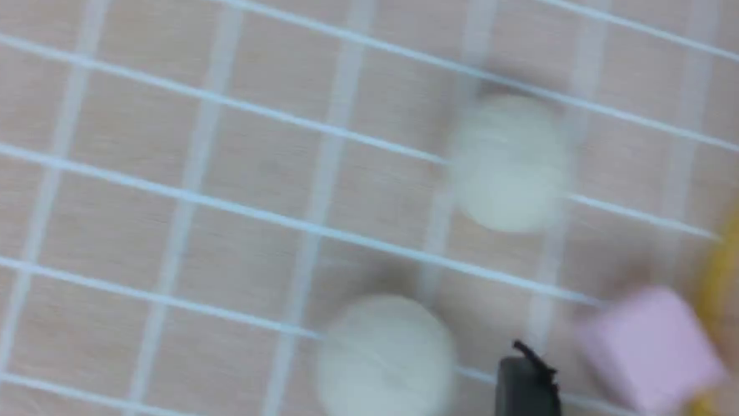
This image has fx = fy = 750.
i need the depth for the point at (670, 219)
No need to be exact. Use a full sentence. Relative to the camera, the point at (670, 219) sits at a depth of 31 centimeters.
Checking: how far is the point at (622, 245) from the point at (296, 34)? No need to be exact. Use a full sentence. A straight line from the point at (622, 245) to the point at (296, 34) would be 16 centimeters long.
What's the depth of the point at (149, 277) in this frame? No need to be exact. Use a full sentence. The range from the camera to the point at (149, 277) is 28 centimeters.
